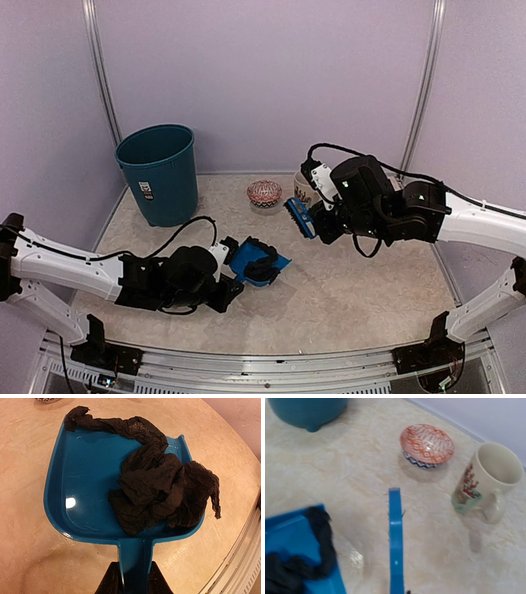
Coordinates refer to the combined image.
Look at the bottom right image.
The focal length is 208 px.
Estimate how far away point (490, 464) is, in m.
0.367
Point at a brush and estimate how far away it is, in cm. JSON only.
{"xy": [394, 537], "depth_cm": 11.5}
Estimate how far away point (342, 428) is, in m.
0.498
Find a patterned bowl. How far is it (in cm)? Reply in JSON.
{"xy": [427, 443], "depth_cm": 48.1}
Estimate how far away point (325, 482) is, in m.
0.412
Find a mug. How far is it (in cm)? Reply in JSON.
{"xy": [487, 477], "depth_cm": 30.3}
